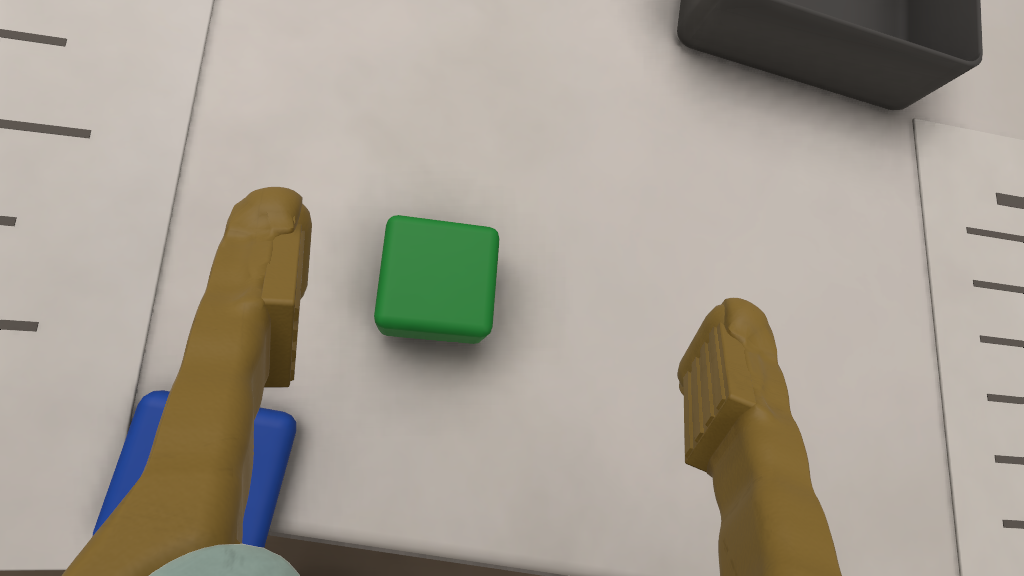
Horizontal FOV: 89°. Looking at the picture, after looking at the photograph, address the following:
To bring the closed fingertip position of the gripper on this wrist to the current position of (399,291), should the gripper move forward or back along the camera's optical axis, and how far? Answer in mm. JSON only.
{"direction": "forward", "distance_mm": 79}

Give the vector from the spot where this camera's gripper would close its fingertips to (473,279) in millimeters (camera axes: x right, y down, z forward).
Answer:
(-16, -5, 86)

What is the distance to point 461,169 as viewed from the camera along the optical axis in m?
0.269

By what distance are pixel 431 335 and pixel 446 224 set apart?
4.9 cm

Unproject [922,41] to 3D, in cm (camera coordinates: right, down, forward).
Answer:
(25.8, -15.5, 32.6)

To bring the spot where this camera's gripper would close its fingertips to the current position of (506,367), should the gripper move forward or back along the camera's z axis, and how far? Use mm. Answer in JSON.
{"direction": "forward", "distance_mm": 116}

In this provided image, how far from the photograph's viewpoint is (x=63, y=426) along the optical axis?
21.1 centimetres

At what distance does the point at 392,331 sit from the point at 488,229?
0.061m

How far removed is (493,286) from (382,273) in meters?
0.047

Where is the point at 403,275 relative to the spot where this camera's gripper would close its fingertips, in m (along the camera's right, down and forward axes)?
(-0.045, -0.006, 0.081)

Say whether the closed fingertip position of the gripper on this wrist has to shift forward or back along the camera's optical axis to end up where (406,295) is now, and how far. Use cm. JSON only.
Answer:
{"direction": "forward", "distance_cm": 7.9}

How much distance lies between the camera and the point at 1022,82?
0.360 metres

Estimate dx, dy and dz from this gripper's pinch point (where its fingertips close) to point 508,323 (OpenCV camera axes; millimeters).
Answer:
(-1, 17, 121)

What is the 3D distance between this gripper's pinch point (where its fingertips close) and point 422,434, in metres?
0.129

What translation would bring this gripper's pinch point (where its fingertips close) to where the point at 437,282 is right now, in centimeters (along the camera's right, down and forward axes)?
(-3.1, -0.3, 8.3)

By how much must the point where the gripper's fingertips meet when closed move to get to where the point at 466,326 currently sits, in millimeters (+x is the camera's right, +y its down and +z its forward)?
(-19, 15, 82)

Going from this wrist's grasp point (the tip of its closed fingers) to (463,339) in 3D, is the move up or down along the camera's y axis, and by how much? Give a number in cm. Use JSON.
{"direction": "down", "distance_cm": 2.2}

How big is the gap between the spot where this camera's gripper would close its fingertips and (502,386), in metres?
0.123

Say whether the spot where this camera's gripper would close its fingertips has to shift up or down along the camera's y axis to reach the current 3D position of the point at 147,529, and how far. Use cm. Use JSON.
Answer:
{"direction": "down", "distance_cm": 2.5}

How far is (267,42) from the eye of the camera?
26.4cm
